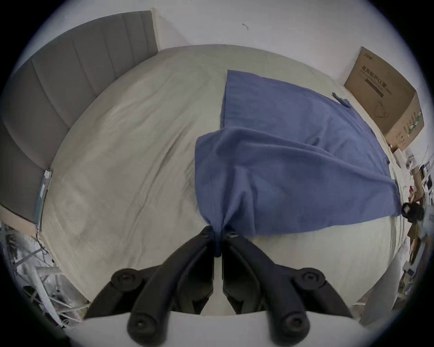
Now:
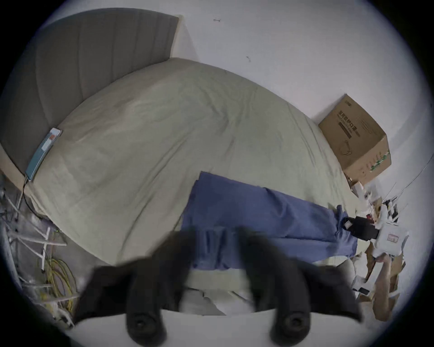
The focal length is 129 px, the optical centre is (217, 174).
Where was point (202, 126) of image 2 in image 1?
[203, 111]
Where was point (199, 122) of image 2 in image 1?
[197, 106]
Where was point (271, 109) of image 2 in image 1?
[292, 72]
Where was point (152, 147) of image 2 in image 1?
[129, 168]
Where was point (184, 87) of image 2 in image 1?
[174, 72]
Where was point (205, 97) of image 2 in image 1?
[203, 73]
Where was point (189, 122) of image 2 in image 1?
[182, 110]
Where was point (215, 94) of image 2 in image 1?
[216, 68]
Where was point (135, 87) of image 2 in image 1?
[117, 93]
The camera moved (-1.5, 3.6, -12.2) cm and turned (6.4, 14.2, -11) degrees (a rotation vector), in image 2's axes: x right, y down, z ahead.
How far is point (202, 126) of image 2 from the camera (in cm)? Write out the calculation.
Same point in image 1: (203, 111)
Lens distortion: too large to triangulate
Depth by eye ≈ 32.0 cm
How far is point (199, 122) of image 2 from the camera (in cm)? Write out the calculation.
Same point in image 1: (197, 106)
Lens distortion: too large to triangulate
Depth by eye ≈ 32.4 cm
